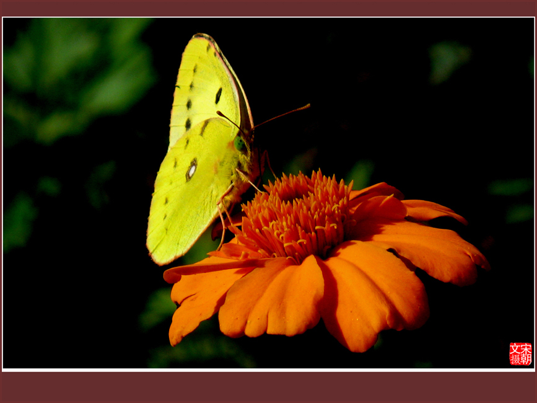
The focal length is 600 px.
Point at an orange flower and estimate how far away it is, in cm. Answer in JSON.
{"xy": [323, 263], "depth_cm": 8.0}
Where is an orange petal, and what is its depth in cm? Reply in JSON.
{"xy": [428, 249], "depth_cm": 7.8}
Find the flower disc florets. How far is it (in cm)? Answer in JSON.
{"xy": [296, 217], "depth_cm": 8.4}
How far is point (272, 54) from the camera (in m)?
0.12
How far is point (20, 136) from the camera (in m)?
0.11
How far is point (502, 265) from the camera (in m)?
0.10
